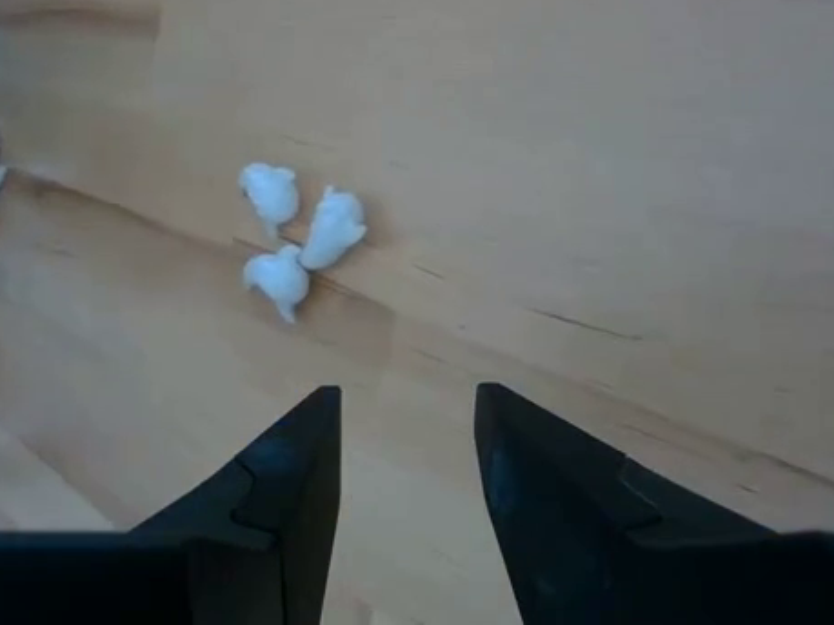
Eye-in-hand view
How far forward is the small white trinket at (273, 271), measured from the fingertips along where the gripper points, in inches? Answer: Around 3.4 in.
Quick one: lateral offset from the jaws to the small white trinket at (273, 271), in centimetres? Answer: Left by 3.8 cm.
